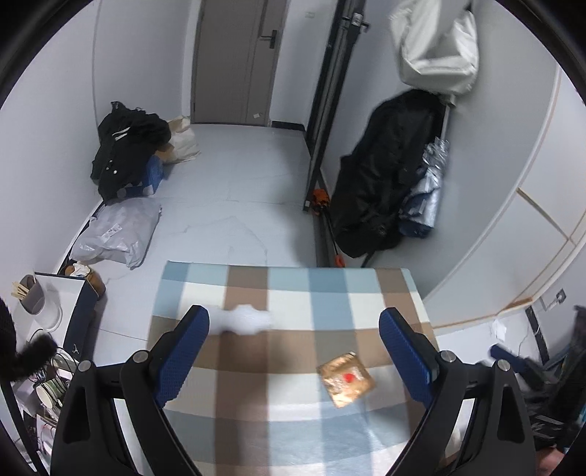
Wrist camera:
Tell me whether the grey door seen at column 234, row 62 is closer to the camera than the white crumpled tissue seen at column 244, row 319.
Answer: no
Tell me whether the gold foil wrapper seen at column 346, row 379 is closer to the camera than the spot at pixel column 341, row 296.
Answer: yes
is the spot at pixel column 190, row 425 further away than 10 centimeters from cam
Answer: yes
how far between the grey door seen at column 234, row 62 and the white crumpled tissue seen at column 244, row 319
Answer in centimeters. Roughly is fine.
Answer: 233 centimeters
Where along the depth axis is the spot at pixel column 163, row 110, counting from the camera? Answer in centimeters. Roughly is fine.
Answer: 139 centimeters
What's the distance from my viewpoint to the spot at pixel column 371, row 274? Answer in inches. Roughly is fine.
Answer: 15 inches
